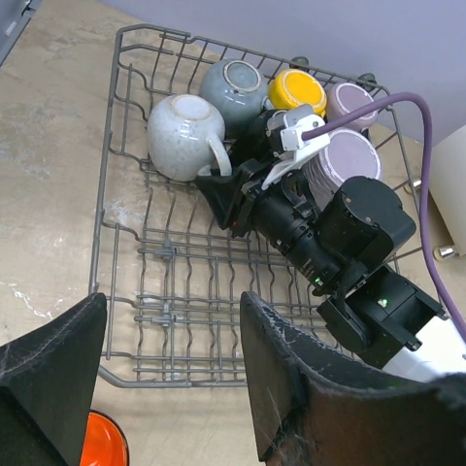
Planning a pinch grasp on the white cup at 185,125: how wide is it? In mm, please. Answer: approx. 96 mm
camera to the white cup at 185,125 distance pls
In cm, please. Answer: approx. 44.6 cm
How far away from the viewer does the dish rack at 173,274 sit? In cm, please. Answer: approx. 47.4 cm
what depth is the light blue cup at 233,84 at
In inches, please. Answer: approx. 19.4 in
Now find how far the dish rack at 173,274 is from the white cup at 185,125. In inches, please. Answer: approx. 7.1 in
